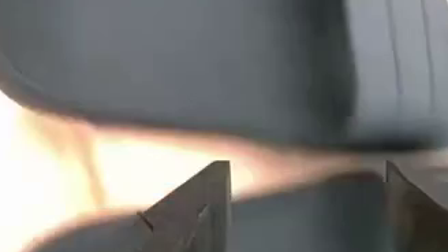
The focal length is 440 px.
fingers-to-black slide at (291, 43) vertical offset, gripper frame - Up by 0.5 inches.
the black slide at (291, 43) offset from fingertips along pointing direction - 3.4 inches.
